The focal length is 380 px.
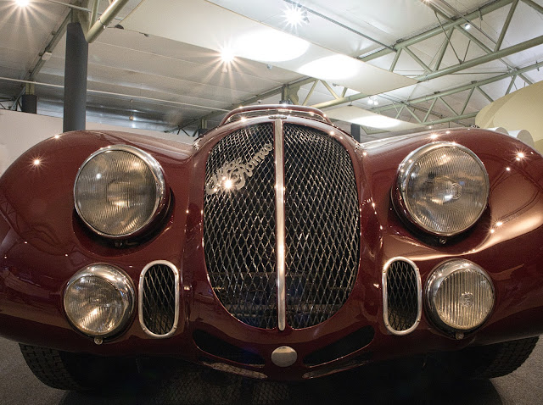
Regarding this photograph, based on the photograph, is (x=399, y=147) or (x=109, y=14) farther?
(x=109, y=14)

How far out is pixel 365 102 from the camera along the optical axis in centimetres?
1077

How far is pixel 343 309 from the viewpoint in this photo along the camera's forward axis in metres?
1.02

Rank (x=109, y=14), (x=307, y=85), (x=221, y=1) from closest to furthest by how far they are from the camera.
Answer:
(x=109, y=14)
(x=221, y=1)
(x=307, y=85)

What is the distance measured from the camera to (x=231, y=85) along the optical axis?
925cm

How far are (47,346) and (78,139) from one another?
0.63 metres

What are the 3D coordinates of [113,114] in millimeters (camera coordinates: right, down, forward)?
(-4847, -2690, 11781)

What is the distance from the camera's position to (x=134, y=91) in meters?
9.62

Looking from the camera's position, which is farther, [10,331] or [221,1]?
[221,1]

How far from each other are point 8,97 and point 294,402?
1229 centimetres

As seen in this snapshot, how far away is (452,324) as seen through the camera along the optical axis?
0.99 m

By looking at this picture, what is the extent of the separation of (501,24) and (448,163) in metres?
6.54

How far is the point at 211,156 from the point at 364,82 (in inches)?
229

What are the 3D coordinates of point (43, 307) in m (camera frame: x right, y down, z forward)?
(-0.59, 0.27, 1.00)

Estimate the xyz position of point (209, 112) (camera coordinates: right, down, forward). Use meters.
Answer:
(-1.90, -2.80, 11.91)

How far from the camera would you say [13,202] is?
1099 mm

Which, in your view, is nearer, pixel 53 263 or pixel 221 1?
pixel 53 263

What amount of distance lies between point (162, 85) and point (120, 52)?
6.13ft

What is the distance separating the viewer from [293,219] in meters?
1.11

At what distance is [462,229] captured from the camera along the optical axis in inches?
41.6

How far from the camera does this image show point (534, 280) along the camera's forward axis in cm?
103

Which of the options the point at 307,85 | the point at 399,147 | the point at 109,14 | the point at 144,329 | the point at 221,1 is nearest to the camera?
the point at 144,329

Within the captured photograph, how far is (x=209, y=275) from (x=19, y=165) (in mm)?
690
